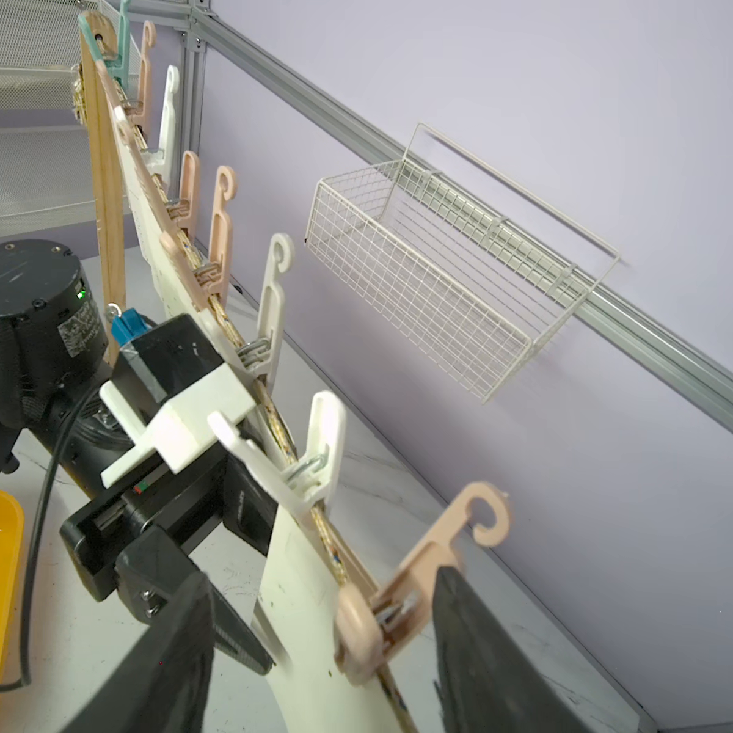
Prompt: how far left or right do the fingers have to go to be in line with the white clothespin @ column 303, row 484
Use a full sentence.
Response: For the fingers to line up with the white clothespin @ column 303, row 484, the hand should shift 0.6 cm left.

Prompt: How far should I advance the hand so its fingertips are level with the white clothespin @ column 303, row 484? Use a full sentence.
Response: The fingertips would draw even with the white clothespin @ column 303, row 484 after a forward move of 4.2 cm.

